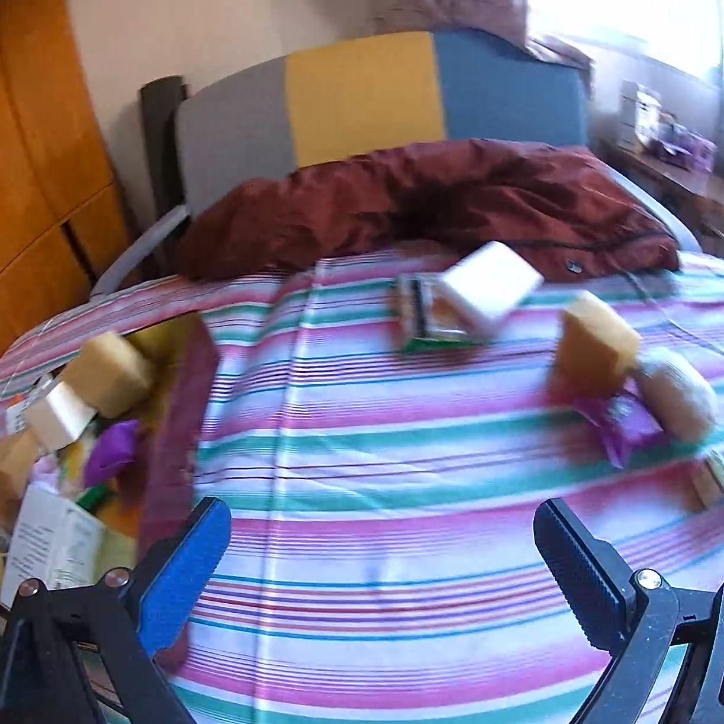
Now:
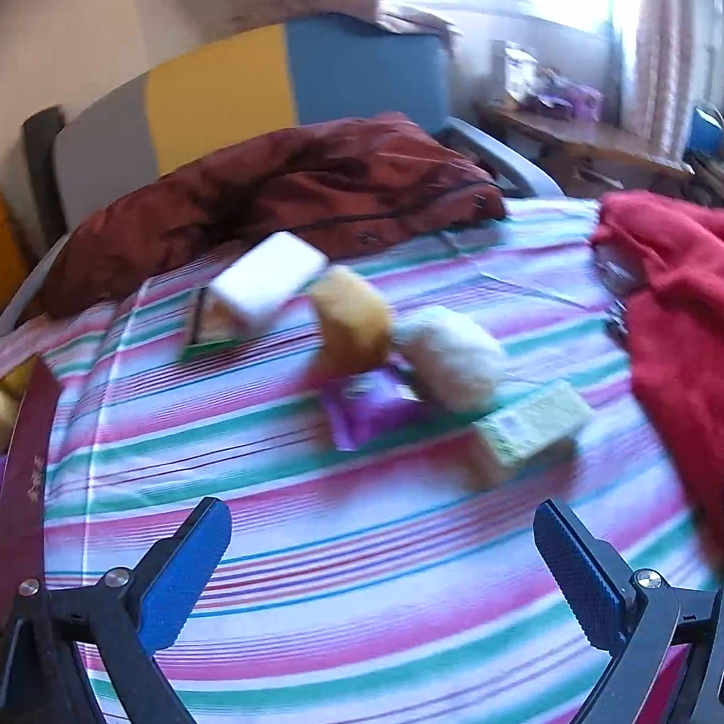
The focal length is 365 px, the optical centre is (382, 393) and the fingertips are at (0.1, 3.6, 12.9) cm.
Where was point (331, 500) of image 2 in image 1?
[587, 514]
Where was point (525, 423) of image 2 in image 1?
out of view
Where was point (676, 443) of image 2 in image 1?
out of view
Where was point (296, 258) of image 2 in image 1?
[519, 272]
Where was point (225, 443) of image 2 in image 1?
[468, 448]
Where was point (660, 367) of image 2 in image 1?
out of view
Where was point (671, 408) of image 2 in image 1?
out of view
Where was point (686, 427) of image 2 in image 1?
out of view
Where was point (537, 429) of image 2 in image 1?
out of view
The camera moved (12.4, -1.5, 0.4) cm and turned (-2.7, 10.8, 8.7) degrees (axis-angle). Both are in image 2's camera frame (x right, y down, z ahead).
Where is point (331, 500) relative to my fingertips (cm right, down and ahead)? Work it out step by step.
Match in image 1: (587, 514)
Lens distortion: too large to triangulate
Estimated depth ≈ 20.3 cm
Right of the camera ≈ -2.9 cm
Down from the camera ≈ 6.2 cm
Offset = (right, down, depth) - fingertips = (-2.9, 6.2, 20.3) - (0.1, 3.6, 12.9) = (-3.0, 2.6, 7.4) cm
Would closing now pinch that exact spot? no
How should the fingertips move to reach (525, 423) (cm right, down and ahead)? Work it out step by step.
Match in image 1: out of view, so can't triangulate
Estimated depth ≈ 18.8 cm
Right of the camera ≈ 7.9 cm
Down from the camera ≈ 1.7 cm
Offset = (right, down, depth) - fingertips = (7.9, 1.7, 18.8) - (0.1, 3.6, 12.9) = (7.8, -1.9, 5.9) cm
Would closing now pinch that exact spot? no
